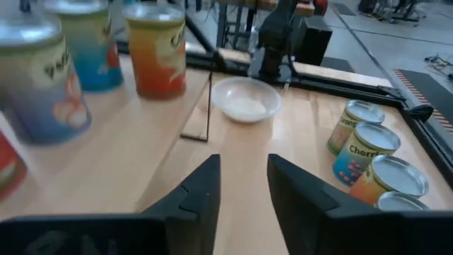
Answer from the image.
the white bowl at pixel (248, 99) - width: 15.7 cm
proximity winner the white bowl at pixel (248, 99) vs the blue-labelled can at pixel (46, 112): the blue-labelled can
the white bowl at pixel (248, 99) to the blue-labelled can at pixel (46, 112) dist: 42.8 cm
